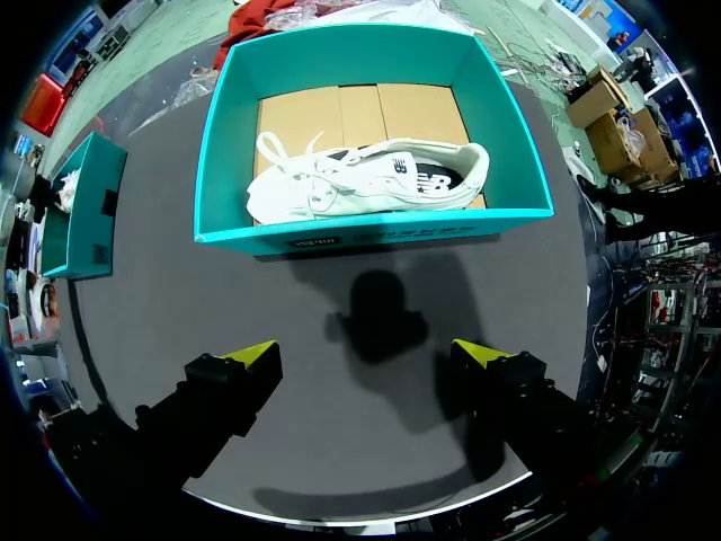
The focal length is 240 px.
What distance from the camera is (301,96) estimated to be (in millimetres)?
333

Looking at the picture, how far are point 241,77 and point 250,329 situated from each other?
379mm

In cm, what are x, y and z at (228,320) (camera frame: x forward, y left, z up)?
(30.9, 20.7, -9.2)

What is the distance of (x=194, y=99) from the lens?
337 millimetres

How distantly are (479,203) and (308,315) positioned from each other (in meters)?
0.30

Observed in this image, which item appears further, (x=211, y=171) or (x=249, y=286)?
(x=249, y=286)

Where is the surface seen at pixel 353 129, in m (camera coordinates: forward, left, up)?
(0.333, 0.020, 0.203)

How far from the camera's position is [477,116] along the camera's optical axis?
29.8cm

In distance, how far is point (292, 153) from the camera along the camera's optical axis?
32.5 centimetres

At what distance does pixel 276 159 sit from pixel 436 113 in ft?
0.95

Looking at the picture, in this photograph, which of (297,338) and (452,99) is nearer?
(297,338)

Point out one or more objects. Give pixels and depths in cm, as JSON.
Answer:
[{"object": "white sneaker", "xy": [372, 182], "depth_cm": 21.8}]

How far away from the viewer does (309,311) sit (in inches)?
12.43

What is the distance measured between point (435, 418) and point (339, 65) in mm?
587

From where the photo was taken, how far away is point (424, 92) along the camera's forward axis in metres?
0.34

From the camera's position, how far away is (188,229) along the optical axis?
31.6 cm

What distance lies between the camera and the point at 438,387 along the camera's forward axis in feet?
1.03

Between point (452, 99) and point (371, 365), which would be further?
point (452, 99)
